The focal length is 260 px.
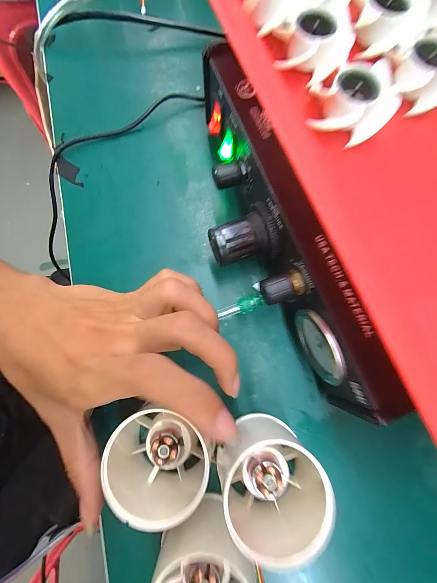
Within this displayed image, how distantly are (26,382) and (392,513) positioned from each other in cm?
23.6

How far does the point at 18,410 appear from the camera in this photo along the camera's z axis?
29.1cm

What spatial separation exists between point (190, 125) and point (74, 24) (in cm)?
14.3

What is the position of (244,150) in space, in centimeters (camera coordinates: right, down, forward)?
(1.6, -8.9, 16.4)

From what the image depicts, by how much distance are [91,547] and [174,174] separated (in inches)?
40.35

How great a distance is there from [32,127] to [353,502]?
5.196 ft

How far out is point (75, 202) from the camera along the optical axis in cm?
20.8

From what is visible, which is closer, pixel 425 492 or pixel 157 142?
pixel 425 492

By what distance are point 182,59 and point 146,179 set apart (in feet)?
0.44

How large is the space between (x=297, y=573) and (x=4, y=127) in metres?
1.65

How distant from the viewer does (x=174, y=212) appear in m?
0.21

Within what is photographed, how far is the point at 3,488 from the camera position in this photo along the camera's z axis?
0.882ft

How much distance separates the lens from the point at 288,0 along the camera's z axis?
15.2 cm

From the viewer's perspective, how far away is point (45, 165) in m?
1.28

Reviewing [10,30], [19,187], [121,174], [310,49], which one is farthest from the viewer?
[19,187]

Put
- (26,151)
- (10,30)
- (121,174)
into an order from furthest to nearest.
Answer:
(26,151)
(10,30)
(121,174)

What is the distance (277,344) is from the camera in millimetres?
188

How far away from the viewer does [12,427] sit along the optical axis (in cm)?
28.5

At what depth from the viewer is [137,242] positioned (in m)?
0.20

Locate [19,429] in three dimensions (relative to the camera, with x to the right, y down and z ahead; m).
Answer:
(-0.220, 0.152, 0.287)

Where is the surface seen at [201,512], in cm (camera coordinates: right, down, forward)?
(-1.0, 13.3, 15.7)

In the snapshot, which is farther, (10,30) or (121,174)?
(10,30)

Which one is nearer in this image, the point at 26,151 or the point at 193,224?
the point at 193,224
